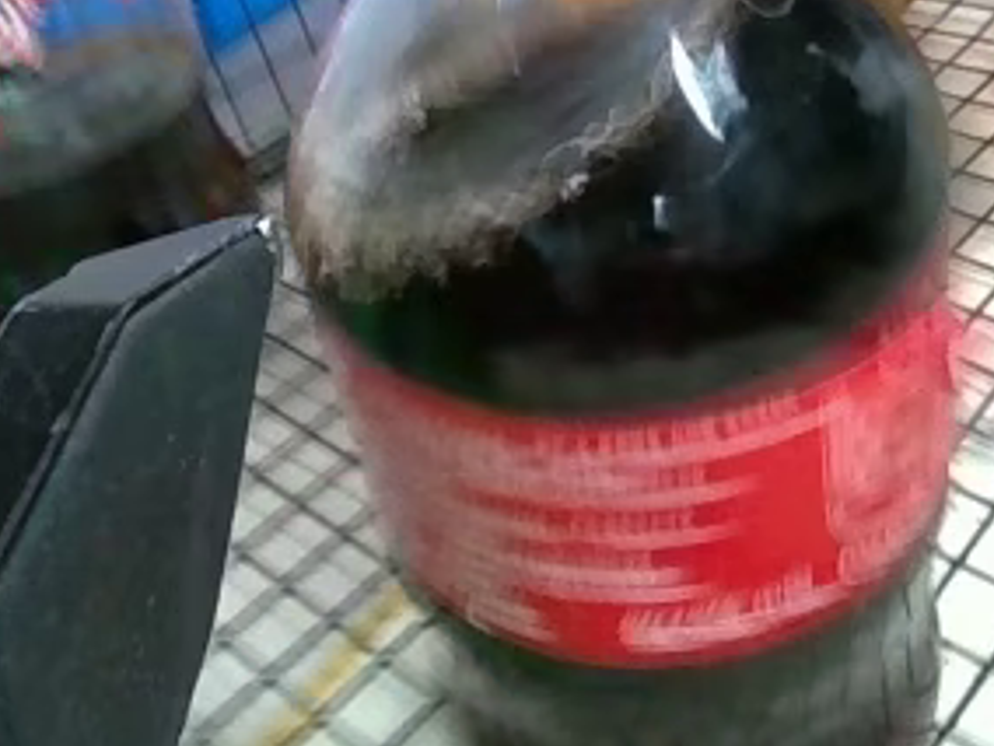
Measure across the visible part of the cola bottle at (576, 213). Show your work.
Actual size: about 5.6 cm
Edge pixels: (317, 295), (937, 99)
Size in pixels = sqrt((937 - 317)^2 + (295 - 99)^2) = 650 px
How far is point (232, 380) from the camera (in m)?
0.10
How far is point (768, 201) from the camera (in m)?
0.11
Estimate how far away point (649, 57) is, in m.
0.11
